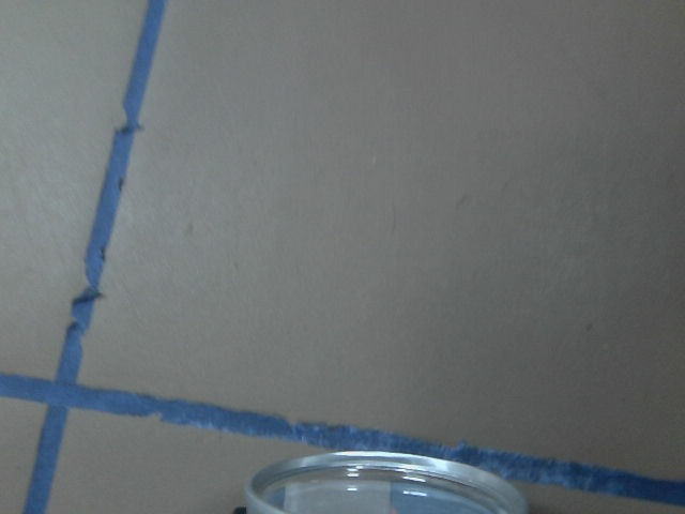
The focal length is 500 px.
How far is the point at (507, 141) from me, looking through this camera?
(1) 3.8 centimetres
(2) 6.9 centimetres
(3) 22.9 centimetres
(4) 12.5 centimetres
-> (3)
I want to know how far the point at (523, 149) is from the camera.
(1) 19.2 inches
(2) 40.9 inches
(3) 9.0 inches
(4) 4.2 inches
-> (3)
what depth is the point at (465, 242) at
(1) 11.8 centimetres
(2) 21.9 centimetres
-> (2)
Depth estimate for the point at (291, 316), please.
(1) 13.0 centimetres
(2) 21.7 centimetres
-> (2)
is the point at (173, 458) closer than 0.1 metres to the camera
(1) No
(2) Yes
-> (1)
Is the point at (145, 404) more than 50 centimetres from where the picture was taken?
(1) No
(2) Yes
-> (1)
